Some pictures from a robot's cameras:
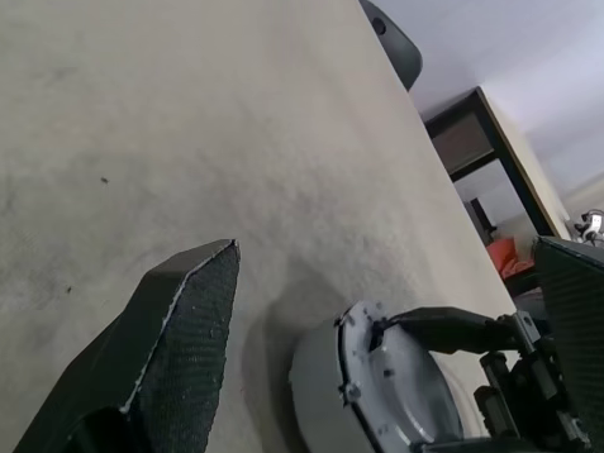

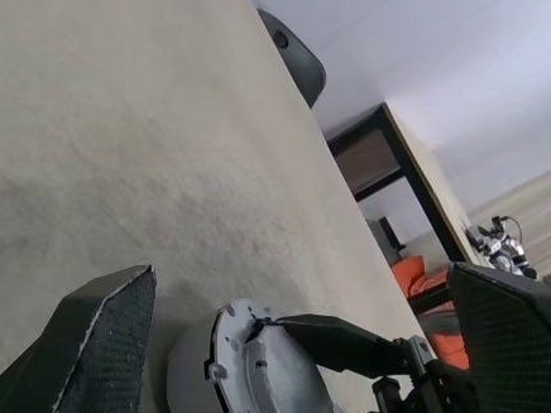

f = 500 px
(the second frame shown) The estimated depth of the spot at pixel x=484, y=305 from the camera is 4 inches.
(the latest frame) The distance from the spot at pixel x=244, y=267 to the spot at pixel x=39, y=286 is 6 inches.
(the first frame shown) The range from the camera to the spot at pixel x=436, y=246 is 17 inches.
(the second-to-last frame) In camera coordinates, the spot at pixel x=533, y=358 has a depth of 9 inches.
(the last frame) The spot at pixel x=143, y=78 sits 11 inches from the camera.
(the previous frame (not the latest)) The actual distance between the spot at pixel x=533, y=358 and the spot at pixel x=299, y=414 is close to 5 inches.
